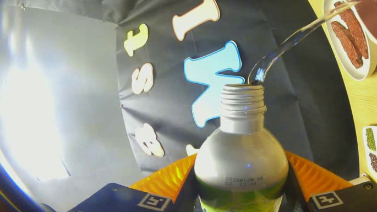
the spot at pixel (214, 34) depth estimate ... 70.4 cm.
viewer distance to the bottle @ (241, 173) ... 9.2 cm.
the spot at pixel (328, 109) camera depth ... 43.8 cm.
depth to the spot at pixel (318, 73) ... 44.9 cm.
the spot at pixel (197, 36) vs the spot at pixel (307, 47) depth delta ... 30.9 cm.
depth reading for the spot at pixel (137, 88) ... 111.2 cm.
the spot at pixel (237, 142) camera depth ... 10.1 cm.
